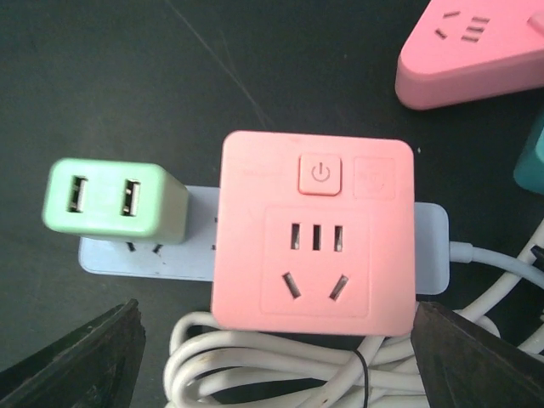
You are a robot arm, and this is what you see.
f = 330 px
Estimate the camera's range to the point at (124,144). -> About 187 millimeters
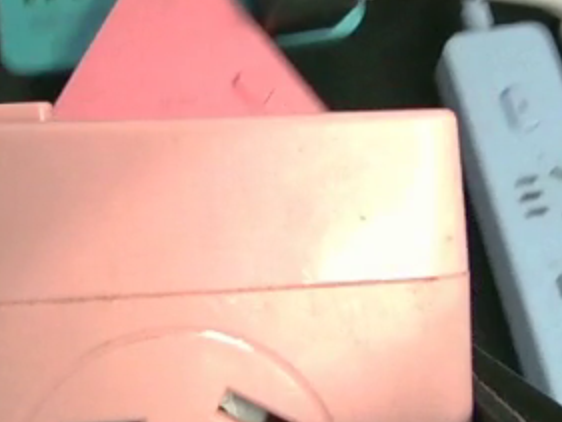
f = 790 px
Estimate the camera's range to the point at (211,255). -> About 71 millimeters
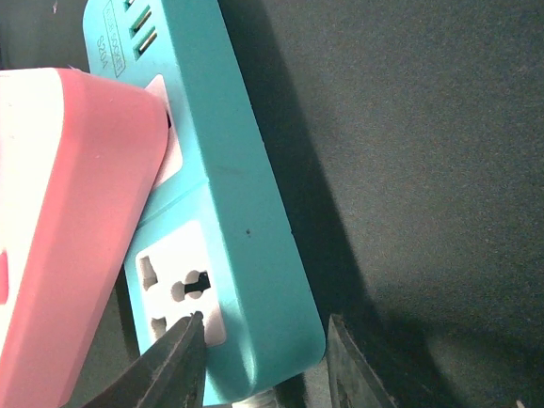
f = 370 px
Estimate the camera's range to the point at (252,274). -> About 95 millimeters
